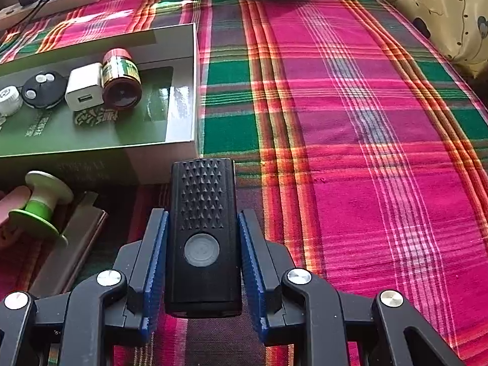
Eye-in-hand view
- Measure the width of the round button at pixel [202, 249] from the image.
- 0.012 m
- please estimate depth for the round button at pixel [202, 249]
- Depth: 0.100 m.
